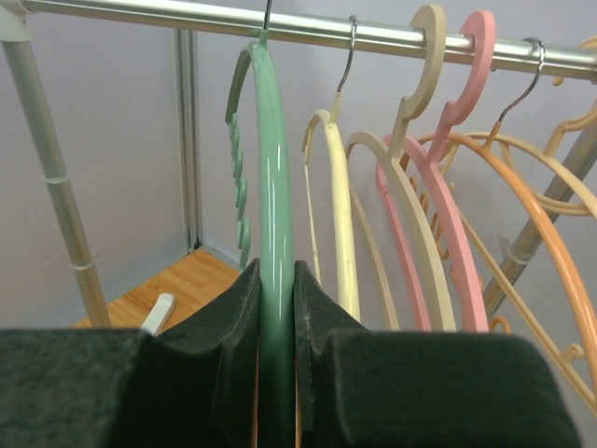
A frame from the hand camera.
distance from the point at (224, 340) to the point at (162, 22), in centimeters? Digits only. 28
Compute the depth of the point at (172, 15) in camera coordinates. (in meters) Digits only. 0.26
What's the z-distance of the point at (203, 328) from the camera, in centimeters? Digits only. 8
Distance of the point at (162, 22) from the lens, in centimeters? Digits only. 27
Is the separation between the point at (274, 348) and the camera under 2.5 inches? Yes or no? No
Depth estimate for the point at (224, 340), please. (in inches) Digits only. 3
